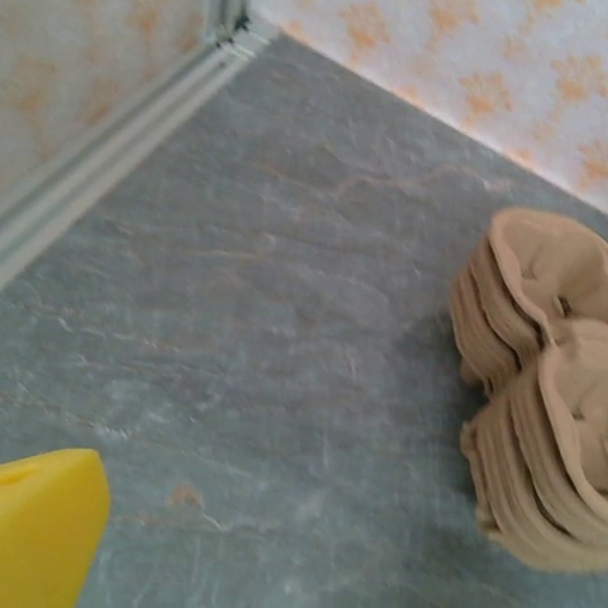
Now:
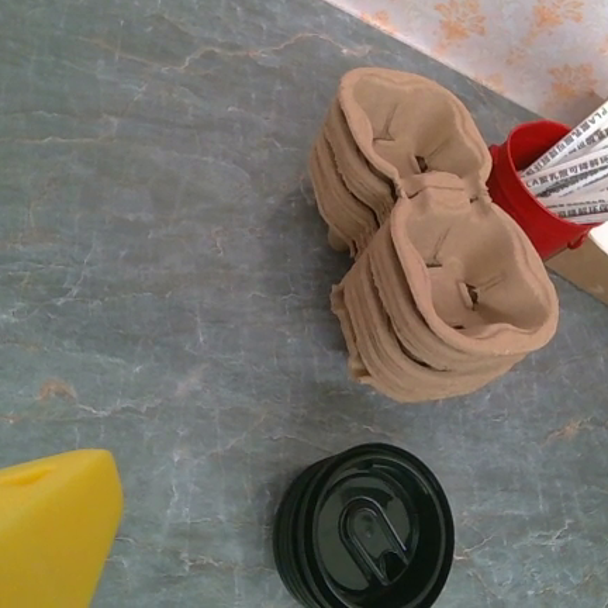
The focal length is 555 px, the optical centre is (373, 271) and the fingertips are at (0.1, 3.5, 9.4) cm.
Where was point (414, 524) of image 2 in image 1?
out of view
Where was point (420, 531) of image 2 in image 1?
out of view
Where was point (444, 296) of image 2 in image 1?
[588, 454]
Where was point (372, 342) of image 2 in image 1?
[506, 495]
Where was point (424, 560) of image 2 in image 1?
out of view
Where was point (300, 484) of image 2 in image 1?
out of view
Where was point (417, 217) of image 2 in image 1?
[565, 367]
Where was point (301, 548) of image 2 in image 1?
out of view
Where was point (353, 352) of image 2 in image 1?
[483, 501]
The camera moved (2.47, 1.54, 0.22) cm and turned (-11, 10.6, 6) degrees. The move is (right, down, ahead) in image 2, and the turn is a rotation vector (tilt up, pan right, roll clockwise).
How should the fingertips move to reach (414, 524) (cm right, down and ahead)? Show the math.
In image 1: out of view, so can't triangulate
Estimated depth ≈ 32.0 cm
Right of the camera = (x - centre x) · depth / focal length = (414 - 373) · 32.0 / 555 = 2.4 cm
Down from the camera = (y - centre y) · depth / focal length = (524 - 271) · 32.0 / 555 = 14.6 cm
Offset = (right, down, depth) - fingertips = (2.4, 14.6, 32.0) - (0.1, 3.5, 9.4) = (2.3, 11.1, 22.6) cm
Between the fingers? no
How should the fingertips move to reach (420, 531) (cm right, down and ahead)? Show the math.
In image 1: out of view, so can't triangulate
Estimated depth ≈ 31.8 cm
Right of the camera = (x - centre x) · depth / focal length = (420 - 373) · 31.8 / 555 = 2.7 cm
Down from the camera = (y - centre y) · depth / focal length = (531 - 271) · 31.8 / 555 = 14.9 cm
Offset = (right, down, depth) - fingertips = (2.7, 14.9, 31.8) - (0.1, 3.5, 9.4) = (2.6, 11.4, 22.4) cm
Between the fingers? no
